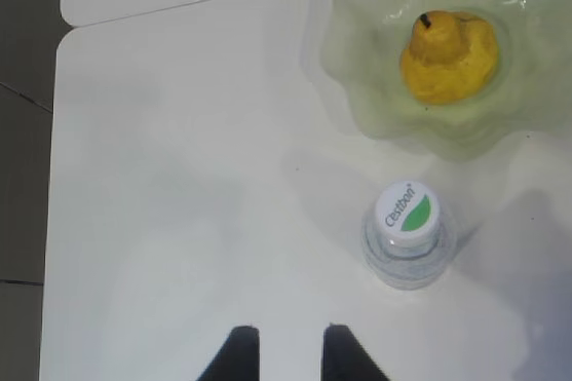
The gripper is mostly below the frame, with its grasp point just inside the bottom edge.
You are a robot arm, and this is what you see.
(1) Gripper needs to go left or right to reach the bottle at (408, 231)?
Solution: Pretty sure it's right.
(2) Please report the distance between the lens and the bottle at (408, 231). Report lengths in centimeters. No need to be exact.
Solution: Roughly 25 cm from the viewpoint.
